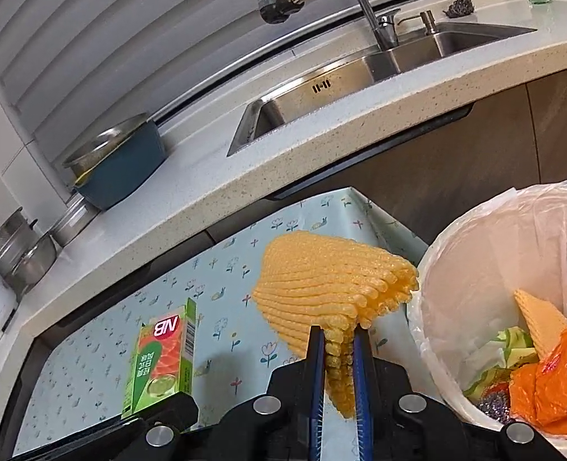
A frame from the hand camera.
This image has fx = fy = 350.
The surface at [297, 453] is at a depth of 6.3 cm.
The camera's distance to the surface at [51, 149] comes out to 101.3 cm.
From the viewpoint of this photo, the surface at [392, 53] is 75.1 cm away.
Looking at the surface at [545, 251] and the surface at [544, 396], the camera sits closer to the surface at [544, 396].
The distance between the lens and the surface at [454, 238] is 28.5 cm.
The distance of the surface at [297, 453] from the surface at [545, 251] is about 35.2 cm.
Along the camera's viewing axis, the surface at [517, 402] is 23.1 cm out.
